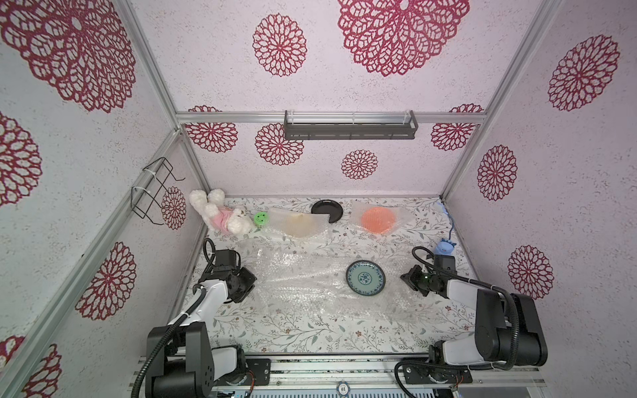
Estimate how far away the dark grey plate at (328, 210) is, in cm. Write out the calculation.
Edges: (315, 203), (342, 216)
Real size ≈ 14.1 cm
Size in the image = sqrt((342 - 315)^2 + (216 - 203)^2) = 30 px
Focal length ≈ 250 px
Distance from the camera = focal length * real size / size in the image = 250 * 14.1 / 30 = 117.5 cm
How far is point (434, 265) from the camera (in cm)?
79.6
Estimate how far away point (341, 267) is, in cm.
97.2
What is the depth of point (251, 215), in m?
1.16
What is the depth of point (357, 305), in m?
0.89
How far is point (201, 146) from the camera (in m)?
1.05
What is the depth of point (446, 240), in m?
0.95
